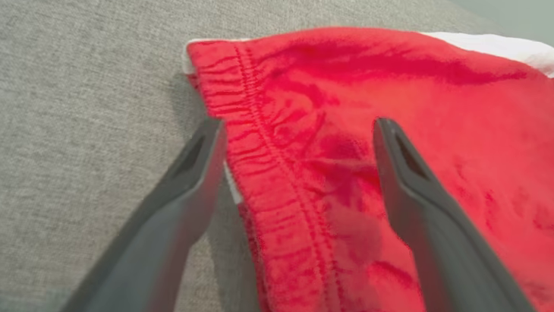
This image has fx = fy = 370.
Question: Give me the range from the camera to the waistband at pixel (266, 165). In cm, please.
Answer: 13.1 centimetres

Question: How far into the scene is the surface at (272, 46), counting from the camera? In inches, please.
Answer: 5.6 inches

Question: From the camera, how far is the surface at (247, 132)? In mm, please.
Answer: 134 millimetres

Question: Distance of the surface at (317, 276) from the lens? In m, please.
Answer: 0.124 metres

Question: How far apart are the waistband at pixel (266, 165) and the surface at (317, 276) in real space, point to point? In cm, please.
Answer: 3.9 centimetres

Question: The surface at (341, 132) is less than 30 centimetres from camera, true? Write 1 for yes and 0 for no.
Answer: 1

